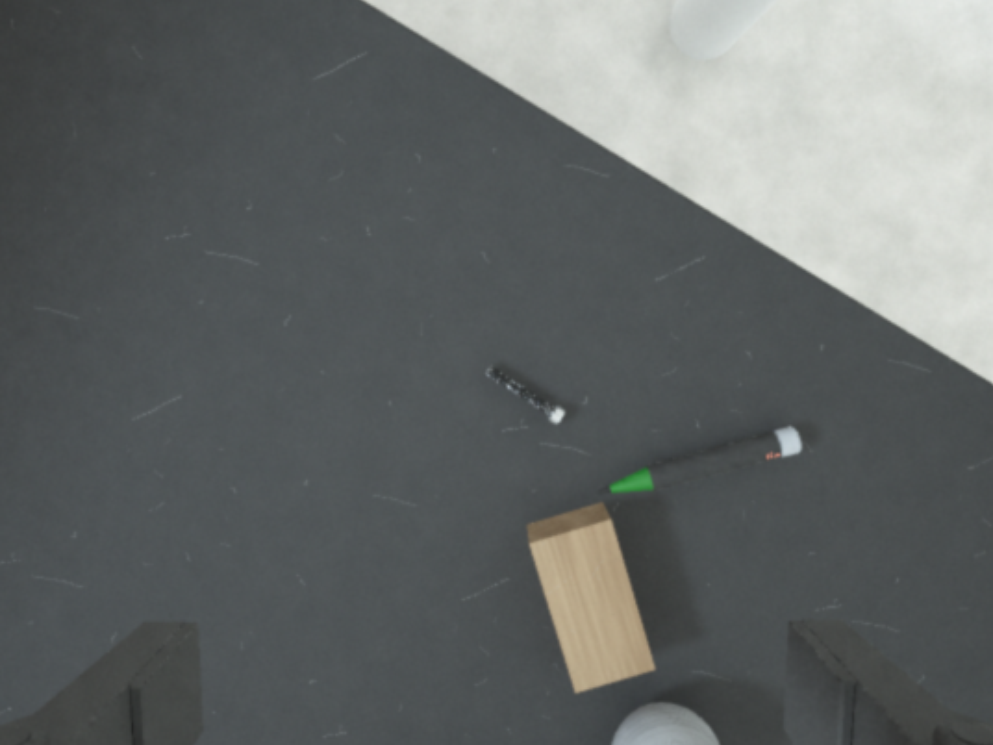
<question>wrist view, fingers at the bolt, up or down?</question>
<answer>up</answer>
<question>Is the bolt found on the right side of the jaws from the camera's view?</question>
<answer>yes</answer>
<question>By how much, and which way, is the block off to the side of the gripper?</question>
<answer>right: 4.6 centimetres</answer>
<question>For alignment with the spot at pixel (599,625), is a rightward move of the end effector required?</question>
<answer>yes</answer>
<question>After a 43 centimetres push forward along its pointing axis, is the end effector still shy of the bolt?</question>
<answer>no</answer>
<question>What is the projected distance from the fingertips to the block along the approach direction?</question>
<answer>23.2 centimetres</answer>
